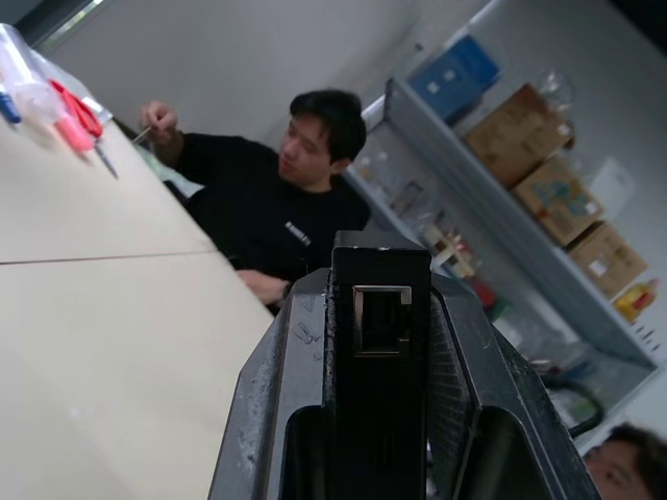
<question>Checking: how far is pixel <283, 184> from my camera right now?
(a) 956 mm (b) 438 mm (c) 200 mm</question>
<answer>a</answer>
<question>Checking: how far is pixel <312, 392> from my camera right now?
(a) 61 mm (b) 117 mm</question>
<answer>a</answer>
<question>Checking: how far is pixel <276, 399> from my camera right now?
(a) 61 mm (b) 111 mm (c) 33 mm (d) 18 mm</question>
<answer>a</answer>
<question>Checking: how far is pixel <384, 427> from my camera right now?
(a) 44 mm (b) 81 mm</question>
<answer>b</answer>
